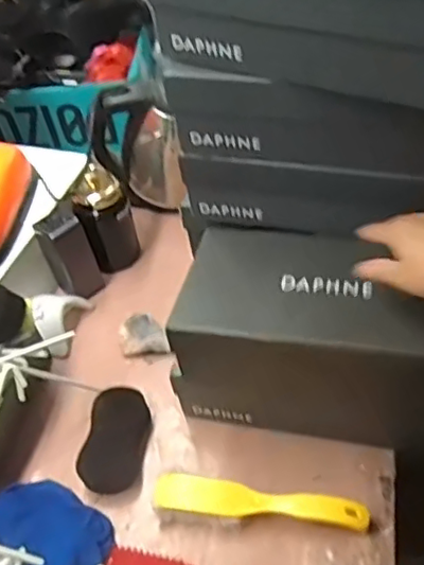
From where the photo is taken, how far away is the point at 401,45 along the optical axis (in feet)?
1.617

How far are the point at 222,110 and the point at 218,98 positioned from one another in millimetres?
14

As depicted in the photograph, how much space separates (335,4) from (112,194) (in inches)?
18.45

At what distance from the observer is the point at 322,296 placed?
63.9 cm

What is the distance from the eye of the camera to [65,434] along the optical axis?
0.791m

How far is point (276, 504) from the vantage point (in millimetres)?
663

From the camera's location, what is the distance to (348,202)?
25.97 inches

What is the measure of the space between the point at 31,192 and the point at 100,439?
14.67 inches

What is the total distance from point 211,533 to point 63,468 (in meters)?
0.207

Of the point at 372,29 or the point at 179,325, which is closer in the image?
the point at 372,29

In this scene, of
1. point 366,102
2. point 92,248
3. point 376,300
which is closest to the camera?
point 366,102

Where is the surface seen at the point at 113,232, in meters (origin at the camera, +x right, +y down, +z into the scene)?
(-0.139, -0.071, 0.929)

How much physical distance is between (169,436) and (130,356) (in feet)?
0.435

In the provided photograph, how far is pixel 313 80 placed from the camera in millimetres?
559

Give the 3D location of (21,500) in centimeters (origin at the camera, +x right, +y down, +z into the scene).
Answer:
(-20.8, 24.0, 71.6)

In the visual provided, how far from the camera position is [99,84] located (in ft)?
3.489

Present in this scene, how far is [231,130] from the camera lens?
0.636 meters

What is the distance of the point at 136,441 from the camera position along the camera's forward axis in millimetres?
763

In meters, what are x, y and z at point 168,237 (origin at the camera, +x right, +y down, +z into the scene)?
(-0.069, -0.071, 1.026)

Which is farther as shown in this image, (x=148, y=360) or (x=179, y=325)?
(x=148, y=360)

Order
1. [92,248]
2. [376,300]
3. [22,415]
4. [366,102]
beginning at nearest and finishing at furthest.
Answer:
[366,102] < [376,300] < [22,415] < [92,248]

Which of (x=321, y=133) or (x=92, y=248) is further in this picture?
(x=92, y=248)

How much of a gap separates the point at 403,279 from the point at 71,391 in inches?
17.65
